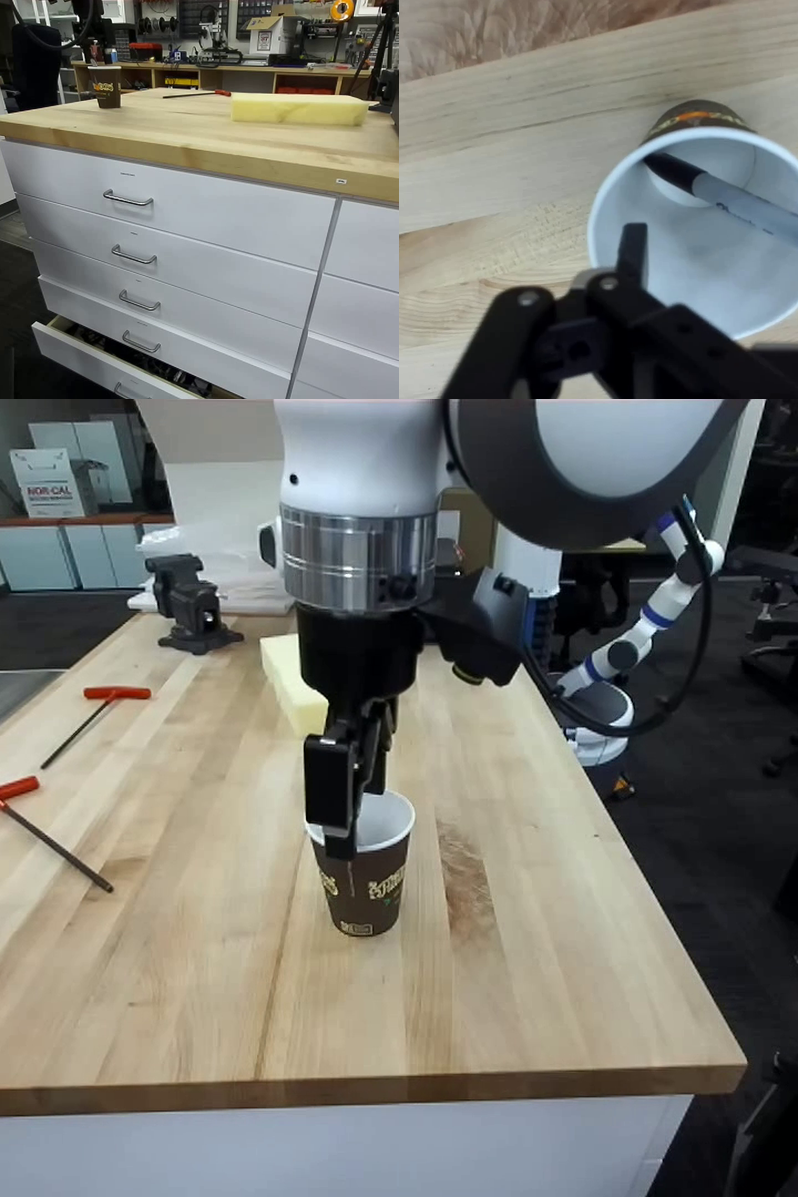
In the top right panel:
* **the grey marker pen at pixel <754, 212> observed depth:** 18.5 cm.
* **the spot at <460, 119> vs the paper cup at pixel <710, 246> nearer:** The paper cup at pixel <710, 246>.
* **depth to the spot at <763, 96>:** 24.5 cm.
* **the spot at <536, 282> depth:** 32.0 cm.
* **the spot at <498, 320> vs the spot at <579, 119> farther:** The spot at <579, 119>.
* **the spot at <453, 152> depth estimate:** 28.9 cm.
